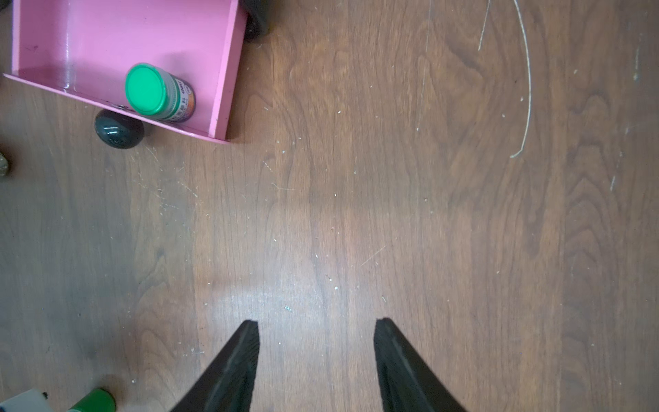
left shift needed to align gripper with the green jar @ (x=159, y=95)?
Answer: Yes
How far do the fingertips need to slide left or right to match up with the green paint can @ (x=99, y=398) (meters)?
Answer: 0.213 to the left
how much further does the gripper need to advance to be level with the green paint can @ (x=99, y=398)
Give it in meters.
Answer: 0.055
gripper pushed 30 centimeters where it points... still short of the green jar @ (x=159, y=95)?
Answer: No
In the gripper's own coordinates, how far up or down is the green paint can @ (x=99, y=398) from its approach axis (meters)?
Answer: 0.168 down
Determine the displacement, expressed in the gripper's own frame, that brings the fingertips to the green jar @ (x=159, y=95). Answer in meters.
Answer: 0.115 to the left / 0.079 up / 0.113 forward
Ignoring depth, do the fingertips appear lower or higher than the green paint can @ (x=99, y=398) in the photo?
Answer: Higher
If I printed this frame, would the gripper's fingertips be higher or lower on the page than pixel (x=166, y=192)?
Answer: Lower
